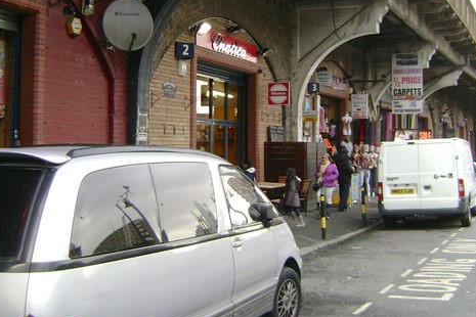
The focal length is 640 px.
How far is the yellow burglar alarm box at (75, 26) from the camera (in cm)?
972.7
